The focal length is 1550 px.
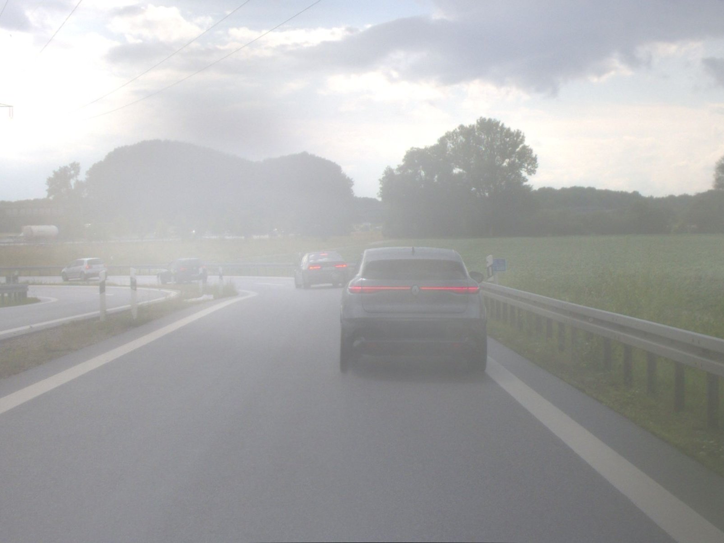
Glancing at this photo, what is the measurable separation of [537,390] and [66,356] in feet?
24.9

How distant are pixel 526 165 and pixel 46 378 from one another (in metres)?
24.1

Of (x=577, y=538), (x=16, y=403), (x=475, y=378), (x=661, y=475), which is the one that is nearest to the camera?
(x=577, y=538)

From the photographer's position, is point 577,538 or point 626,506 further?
point 626,506

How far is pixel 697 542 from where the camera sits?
8055 millimetres

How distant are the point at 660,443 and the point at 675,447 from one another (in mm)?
128

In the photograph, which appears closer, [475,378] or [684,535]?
[684,535]

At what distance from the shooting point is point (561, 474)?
10253 millimetres

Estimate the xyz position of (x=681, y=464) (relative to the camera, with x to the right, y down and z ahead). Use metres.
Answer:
(2.27, 1.37, 11.00)

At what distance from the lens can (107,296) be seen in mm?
32396

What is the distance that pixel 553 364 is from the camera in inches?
781

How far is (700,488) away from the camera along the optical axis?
9.90 meters

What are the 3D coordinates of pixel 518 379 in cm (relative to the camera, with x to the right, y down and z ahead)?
(177, 121, 1746)

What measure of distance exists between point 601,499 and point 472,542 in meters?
1.65

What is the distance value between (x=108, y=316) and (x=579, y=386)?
17.2 m

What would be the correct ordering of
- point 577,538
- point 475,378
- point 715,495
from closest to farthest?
1. point 577,538
2. point 715,495
3. point 475,378

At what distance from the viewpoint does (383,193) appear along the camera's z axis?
57.0 feet

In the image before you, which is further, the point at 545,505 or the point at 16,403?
the point at 16,403

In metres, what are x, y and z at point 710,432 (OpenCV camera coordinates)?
(2.96, 1.36, 13.18)

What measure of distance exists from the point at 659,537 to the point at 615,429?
4.69m

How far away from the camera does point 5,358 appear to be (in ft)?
69.7

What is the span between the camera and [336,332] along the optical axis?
56.7 ft

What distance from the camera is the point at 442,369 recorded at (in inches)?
681
